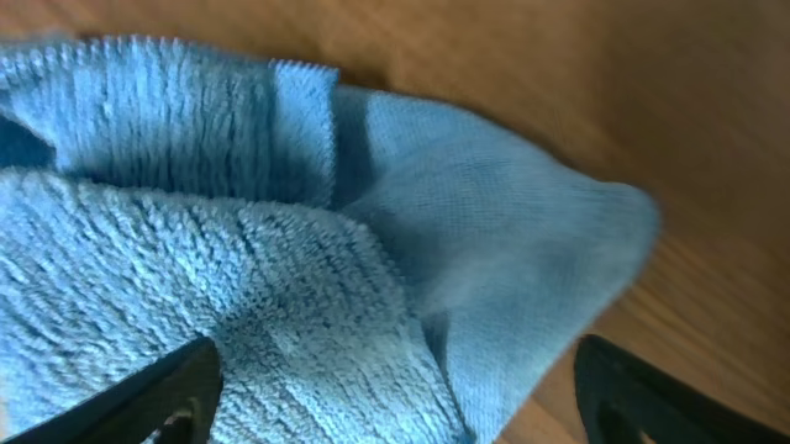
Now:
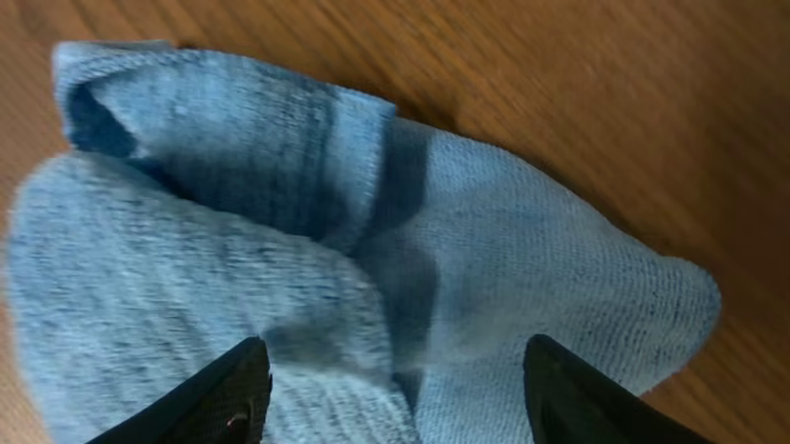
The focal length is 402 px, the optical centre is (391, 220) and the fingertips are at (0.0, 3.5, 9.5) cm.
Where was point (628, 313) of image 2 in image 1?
[583, 240]
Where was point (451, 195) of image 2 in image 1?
[404, 157]
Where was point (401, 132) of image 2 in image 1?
[345, 99]
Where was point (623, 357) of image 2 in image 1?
[583, 280]
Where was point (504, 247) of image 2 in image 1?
[465, 199]
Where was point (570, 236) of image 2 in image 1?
[524, 178]
